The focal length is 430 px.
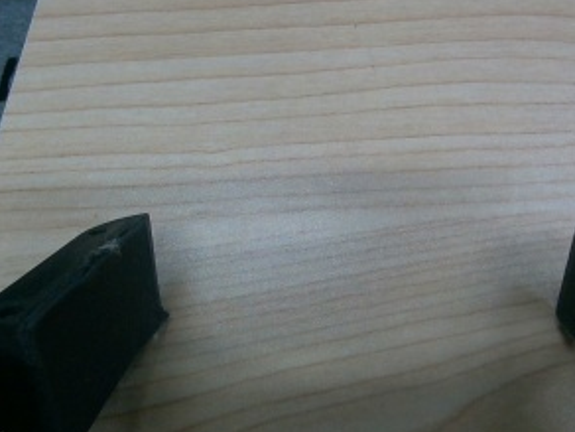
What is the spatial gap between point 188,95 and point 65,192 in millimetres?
43

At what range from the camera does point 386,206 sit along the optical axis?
0.360 feet

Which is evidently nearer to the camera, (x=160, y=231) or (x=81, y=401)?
(x=81, y=401)

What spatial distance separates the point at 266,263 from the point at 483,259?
5.3 cm

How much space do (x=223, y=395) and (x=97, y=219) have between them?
2.19 inches

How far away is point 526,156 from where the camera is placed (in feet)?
0.37

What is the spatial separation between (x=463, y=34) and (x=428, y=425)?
0.378 ft

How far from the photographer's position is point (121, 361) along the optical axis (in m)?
0.08

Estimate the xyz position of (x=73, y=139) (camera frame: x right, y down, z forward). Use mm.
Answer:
(-60, -22, 126)

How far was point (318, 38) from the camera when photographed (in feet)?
0.45

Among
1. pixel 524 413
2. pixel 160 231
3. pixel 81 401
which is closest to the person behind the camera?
pixel 81 401

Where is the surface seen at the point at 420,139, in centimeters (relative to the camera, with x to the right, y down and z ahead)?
(3.7, -2.1, 11.8)

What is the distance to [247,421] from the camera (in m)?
0.09

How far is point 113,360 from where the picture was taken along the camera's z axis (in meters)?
0.07

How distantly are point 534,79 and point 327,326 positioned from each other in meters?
0.10

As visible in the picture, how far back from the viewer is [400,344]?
0.10 meters

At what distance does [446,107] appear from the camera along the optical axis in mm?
122

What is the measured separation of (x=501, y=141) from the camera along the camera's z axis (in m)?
0.12

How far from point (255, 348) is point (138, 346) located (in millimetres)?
26

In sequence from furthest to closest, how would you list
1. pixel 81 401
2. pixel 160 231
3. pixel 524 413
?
pixel 160 231
pixel 524 413
pixel 81 401

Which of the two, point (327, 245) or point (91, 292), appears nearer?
point (91, 292)

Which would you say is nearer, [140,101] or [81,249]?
[81,249]

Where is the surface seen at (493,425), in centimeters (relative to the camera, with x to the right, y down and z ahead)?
(4.4, 4.4, 8.6)
